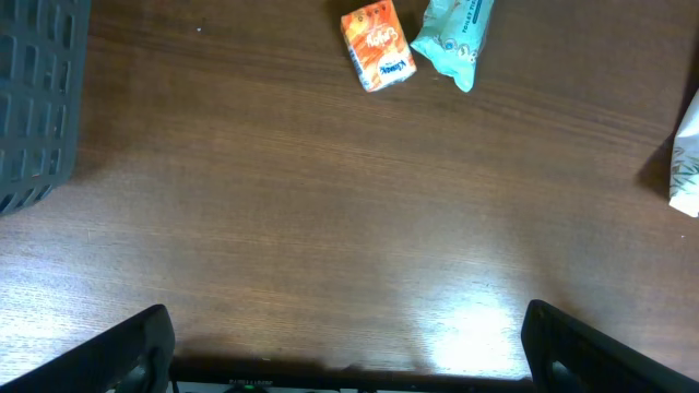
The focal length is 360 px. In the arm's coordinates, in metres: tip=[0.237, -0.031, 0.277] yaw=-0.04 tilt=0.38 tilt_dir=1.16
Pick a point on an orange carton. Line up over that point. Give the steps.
Orange carton: pixel (375, 38)
Where the gripper would land: (309, 201)
Gap right in the picture ≈ 0.062 m
Gap up in the picture ≈ 0.163 m
Picture right, in the arm's axes = (cos(yaw), sin(yaw)) = (cos(-0.04), sin(-0.04)) = (0.999, -0.040)
Picture up, in the arm's axes = (-sin(yaw), cos(yaw)) = (0.040, 0.999)
Move = gap right · picture right + gap up · picture up = 0.062 · (0.999, -0.040) + 0.163 · (0.040, 0.999) = (0.068, 0.160) m
New position = tip + move = (0.237, -0.031) + (0.068, 0.160) = (0.305, 0.129) m
Distance to move = √(0.068² + 0.160²) = 0.174 m
Lined up already (within 0.02 m)? 0.174 ≥ 0.02, so no
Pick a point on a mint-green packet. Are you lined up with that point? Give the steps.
Mint-green packet: pixel (450, 39)
Where the gripper would land: (309, 201)
Gap right in the picture ≈ 0.132 m
Gap up in the picture ≈ 0.160 m
Picture right, in the arm's axes = (cos(yaw), sin(yaw)) = (cos(-0.04), sin(-0.04)) = (0.999, -0.040)
Picture up, in the arm's axes = (-sin(yaw), cos(yaw)) = (0.040, 0.999)
Move = gap right · picture right + gap up · picture up = 0.132 · (0.999, -0.040) + 0.160 · (0.040, 0.999) = (0.138, 0.155) m
New position = tip + move = (0.237, -0.031) + (0.138, 0.155) = (0.375, 0.124) m
Distance to move = √(0.138² + 0.155²) = 0.208 m
Lined up (within 0.02 m)? 0.208 ≥ 0.02, so no
